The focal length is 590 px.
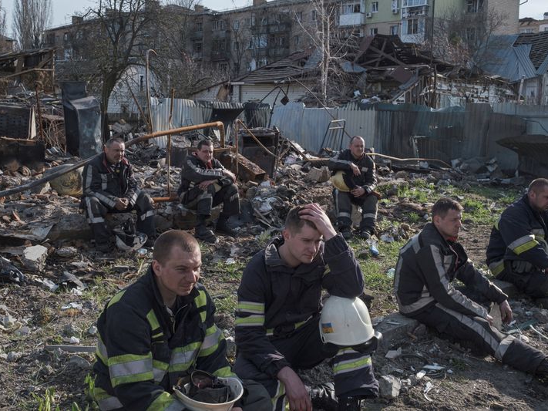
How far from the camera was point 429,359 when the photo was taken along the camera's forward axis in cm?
478

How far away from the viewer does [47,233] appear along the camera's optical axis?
7694 mm

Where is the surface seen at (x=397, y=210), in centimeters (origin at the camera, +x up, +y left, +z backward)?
(-10, -236, -1125)

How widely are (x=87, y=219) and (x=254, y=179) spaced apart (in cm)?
412

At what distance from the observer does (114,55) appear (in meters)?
29.7

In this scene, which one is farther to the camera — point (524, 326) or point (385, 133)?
point (385, 133)

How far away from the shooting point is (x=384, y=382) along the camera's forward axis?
13.4 feet

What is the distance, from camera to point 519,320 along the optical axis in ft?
18.8

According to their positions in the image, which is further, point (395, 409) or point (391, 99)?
point (391, 99)

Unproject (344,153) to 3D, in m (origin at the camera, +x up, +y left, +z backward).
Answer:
(0.86, -1.17, -9.78)

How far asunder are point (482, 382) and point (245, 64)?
5890 centimetres

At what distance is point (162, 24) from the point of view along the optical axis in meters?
32.6

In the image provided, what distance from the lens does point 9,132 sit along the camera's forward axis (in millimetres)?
12484

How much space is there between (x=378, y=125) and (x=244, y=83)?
1866cm

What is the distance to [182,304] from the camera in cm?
315

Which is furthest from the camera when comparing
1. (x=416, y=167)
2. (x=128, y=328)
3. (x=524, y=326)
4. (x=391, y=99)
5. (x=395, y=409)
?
(x=391, y=99)

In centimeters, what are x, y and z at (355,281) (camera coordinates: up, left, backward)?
(-49, -52, -376)

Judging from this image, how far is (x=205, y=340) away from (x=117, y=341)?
565mm

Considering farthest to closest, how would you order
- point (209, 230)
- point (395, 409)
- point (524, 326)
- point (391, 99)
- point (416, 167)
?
point (391, 99)
point (416, 167)
point (209, 230)
point (524, 326)
point (395, 409)

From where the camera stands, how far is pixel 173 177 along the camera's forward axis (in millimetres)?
11775

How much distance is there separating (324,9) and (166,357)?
29164mm

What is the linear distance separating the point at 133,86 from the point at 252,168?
97.3 feet

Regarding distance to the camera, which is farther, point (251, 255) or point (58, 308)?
point (251, 255)
